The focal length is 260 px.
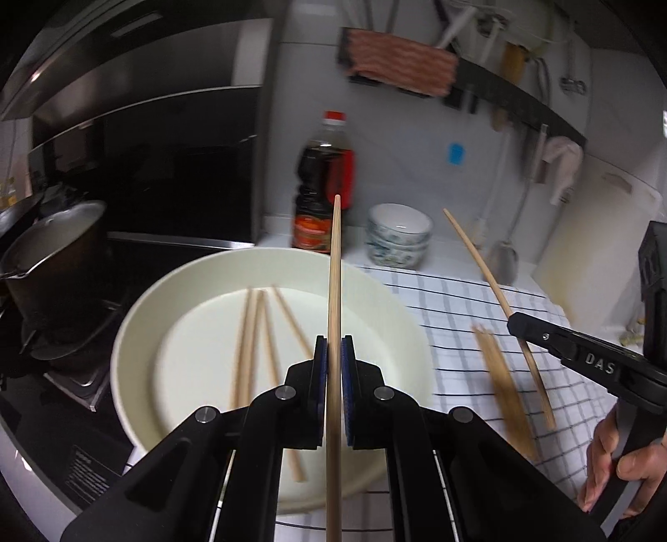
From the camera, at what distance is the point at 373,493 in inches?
6.41

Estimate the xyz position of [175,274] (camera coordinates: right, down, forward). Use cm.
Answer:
(-17.7, -0.5, 24.8)

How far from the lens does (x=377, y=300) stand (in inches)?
11.39

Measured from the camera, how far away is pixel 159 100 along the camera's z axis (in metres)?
0.290

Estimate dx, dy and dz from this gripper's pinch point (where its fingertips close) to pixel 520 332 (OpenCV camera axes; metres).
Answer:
(0.144, 0.007, 0.024)

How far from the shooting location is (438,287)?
421 mm

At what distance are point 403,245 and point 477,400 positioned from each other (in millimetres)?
267

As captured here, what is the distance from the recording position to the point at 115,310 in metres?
0.219

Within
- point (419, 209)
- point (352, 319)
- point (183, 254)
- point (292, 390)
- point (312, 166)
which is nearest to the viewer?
point (292, 390)

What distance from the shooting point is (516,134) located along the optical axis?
373 mm

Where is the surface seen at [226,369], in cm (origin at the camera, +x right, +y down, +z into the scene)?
(-10.7, 9.1, 22.8)

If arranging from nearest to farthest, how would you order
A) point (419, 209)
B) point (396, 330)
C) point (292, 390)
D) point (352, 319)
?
1. point (292, 390)
2. point (396, 330)
3. point (352, 319)
4. point (419, 209)

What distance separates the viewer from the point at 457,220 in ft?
1.666

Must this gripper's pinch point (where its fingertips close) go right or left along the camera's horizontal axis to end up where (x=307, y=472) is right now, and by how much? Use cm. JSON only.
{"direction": "left", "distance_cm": 2.2}

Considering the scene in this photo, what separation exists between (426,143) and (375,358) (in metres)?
0.403

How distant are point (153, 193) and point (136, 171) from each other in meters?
0.066

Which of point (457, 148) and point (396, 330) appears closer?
point (396, 330)

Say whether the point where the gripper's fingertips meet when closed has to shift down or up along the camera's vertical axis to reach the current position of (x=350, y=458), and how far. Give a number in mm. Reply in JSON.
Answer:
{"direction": "down", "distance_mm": 117}

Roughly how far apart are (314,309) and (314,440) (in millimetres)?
255

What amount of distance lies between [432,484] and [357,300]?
0.895 feet

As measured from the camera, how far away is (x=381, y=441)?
6.6 centimetres

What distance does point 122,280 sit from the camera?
0.844ft

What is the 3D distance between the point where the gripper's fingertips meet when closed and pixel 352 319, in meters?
0.186

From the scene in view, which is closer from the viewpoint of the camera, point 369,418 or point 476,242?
point 369,418

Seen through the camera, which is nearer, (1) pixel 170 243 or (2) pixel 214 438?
(2) pixel 214 438

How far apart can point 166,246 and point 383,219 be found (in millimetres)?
431

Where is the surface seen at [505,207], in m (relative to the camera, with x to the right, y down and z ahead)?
(0.391, -0.163, 0.472)
